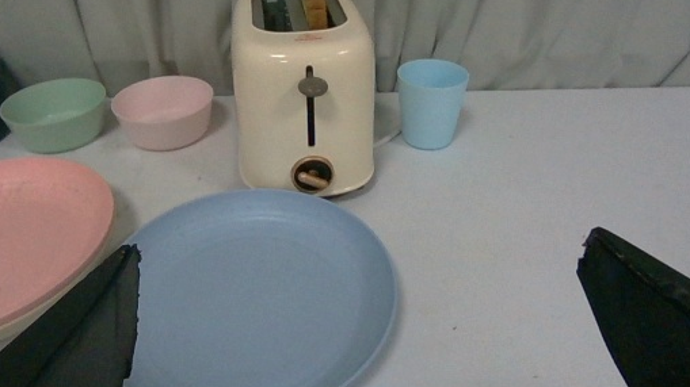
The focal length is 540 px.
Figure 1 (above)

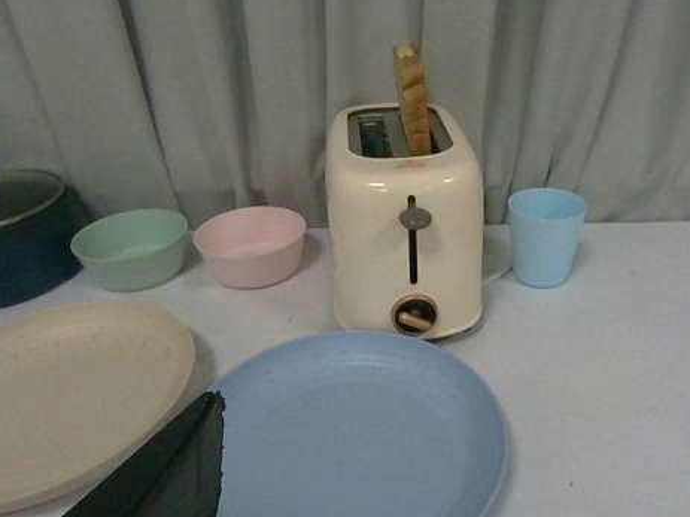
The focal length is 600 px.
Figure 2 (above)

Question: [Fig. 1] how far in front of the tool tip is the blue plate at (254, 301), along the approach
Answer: Roughly 8.6 inches.

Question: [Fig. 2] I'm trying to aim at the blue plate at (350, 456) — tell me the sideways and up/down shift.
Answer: 1.5 inches left and 10.1 inches down.

